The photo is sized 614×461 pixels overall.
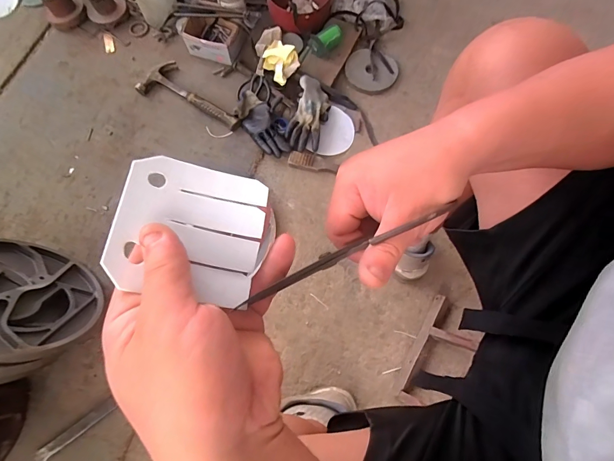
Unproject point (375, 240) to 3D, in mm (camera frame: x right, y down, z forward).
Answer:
(48, 7, 248)

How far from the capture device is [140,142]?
41.03 inches

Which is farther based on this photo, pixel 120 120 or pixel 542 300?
pixel 120 120

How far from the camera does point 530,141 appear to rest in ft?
0.924

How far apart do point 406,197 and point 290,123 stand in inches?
32.58

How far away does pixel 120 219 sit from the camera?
0.680 ft

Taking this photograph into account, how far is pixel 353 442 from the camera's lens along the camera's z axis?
1.108ft

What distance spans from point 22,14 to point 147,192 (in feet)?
5.008

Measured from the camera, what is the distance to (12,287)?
737 mm

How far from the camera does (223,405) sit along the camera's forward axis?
16.7cm

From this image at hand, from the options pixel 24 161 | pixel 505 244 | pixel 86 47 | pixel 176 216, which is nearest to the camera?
pixel 176 216

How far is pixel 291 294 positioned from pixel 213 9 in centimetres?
92.6

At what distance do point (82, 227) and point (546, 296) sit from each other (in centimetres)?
100.3

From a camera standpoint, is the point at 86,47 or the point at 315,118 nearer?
the point at 315,118

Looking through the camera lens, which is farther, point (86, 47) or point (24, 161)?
point (86, 47)

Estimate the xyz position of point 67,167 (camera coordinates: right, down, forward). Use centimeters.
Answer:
(-67.3, -17.6, 99.9)

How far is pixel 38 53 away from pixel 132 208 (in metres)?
1.341

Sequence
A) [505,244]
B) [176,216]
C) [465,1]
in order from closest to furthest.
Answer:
[176,216] < [505,244] < [465,1]

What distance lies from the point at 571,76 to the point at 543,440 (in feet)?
1.005

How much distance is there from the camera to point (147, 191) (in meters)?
0.221

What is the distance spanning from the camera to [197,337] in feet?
0.558

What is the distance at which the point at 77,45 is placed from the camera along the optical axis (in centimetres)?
117.1

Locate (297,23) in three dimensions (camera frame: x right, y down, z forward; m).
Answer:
(-0.030, -0.661, 1.138)
